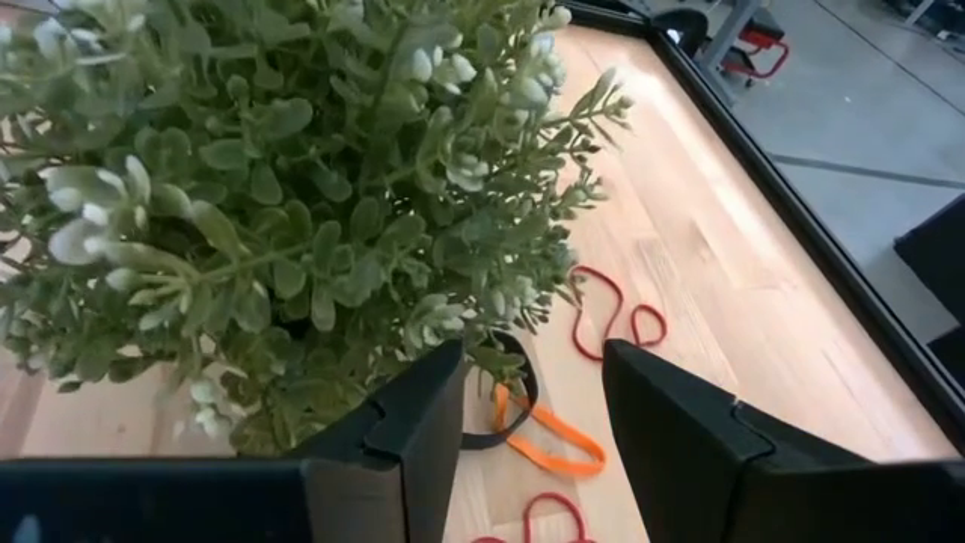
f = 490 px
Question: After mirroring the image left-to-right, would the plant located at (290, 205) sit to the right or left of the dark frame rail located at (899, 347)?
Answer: Right

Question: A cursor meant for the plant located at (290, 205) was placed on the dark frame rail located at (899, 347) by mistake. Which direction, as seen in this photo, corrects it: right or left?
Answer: Left

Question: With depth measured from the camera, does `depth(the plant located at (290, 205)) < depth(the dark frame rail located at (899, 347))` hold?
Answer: Yes

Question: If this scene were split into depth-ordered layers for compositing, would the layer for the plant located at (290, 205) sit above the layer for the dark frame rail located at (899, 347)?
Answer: Yes

